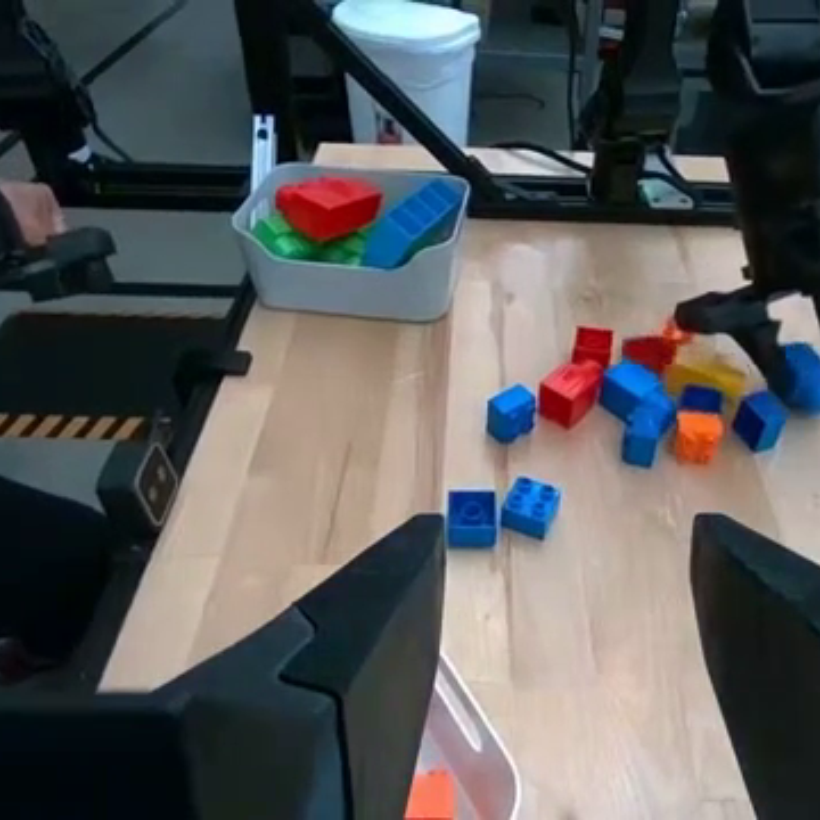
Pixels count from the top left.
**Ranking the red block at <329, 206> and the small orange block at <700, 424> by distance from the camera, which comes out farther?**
Farther: the red block

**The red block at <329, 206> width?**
My estimate is 8.8 cm.

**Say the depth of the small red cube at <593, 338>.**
Close to 62.2 cm.

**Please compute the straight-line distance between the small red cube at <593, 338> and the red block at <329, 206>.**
About 25.6 cm apart.

